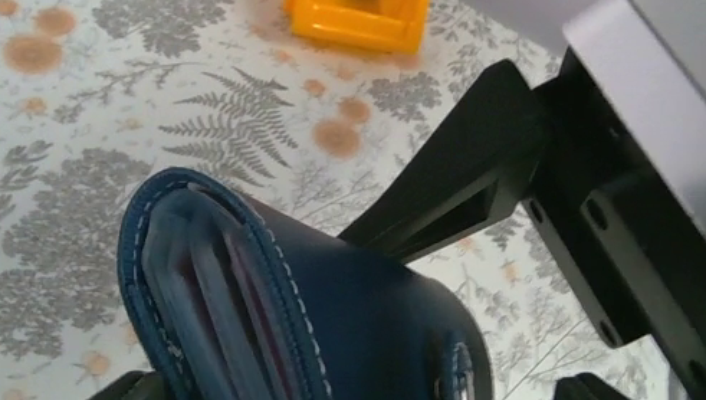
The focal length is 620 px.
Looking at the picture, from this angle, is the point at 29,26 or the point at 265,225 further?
the point at 29,26

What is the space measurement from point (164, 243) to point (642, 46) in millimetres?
77

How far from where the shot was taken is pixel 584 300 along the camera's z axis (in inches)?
7.17

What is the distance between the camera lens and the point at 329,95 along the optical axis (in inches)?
21.28

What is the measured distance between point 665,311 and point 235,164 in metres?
0.367

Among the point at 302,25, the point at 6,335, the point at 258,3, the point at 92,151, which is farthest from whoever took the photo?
the point at 258,3

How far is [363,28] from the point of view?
55.9 cm

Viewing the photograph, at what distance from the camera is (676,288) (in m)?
0.125

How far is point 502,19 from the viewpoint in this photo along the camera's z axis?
0.760 metres

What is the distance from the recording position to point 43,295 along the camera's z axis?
1.175ft

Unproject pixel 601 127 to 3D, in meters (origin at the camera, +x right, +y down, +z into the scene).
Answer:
(0.063, -0.018, 0.157)

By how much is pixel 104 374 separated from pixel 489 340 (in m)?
0.256

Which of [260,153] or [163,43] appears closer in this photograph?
[260,153]

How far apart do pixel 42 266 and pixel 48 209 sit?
4.1 cm

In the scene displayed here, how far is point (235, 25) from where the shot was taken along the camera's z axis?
1.809 ft

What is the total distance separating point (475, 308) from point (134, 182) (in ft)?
0.845

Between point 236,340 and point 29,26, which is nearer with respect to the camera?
point 236,340

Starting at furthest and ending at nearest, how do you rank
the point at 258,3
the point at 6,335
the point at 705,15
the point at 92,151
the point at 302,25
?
1. the point at 258,3
2. the point at 302,25
3. the point at 92,151
4. the point at 6,335
5. the point at 705,15

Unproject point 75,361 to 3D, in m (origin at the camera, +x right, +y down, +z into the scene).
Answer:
(-0.153, 0.089, 0.344)

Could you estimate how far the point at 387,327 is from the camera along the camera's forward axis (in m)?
0.118

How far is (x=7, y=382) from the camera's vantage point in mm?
326

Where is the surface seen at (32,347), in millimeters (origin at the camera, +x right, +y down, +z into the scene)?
(-175, 80, 340)
